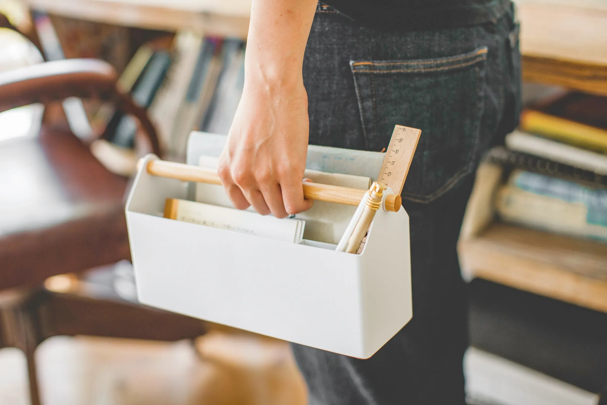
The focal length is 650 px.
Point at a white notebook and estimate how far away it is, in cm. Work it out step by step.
Pixel: (236, 220)
Endpoints: (166, 207), (303, 232)
Size in the image = √((303 - 166)² + (232 - 207)²) = 139 px
Real size ≈ 15.1 cm
Depth = focal length · real size / size in the image = 650 · 15.1 / 139 = 70.6 cm
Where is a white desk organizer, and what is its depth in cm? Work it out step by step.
Pixel: (272, 276)
Endpoints: (131, 244), (410, 308)
Size in the image = √((410 - 131)² + (308 - 244)²) = 286 px
Real size ≈ 30.0 cm
Depth = focal length · real size / size in the image = 650 · 30.0 / 286 = 68.2 cm
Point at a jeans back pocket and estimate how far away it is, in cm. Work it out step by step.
Pixel: (427, 112)
Endpoints: (399, 61), (456, 182)
Size in the image = √((456 - 399)² + (182 - 61)²) = 134 px
Real size ≈ 14.2 cm
Depth = focal length · real size / size in the image = 650 · 14.2 / 134 = 68.9 cm
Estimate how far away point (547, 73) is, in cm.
92.9
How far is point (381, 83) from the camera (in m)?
0.66
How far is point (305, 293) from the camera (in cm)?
66.5
